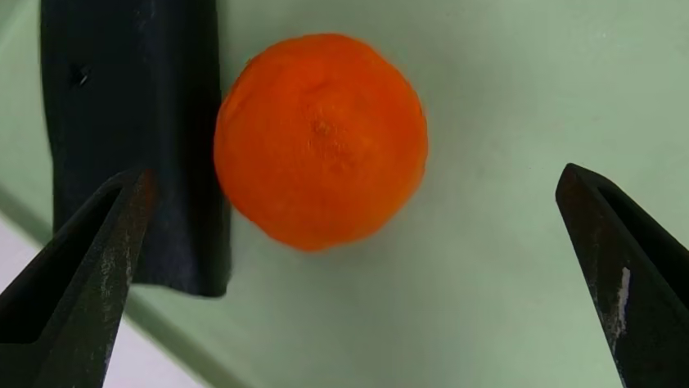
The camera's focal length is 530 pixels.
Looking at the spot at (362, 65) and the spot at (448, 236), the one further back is the spot at (448, 236).
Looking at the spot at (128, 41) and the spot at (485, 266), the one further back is the spot at (485, 266).
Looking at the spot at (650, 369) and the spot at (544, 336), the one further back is the spot at (544, 336).
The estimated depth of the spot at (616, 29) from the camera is 22.0 centimetres.
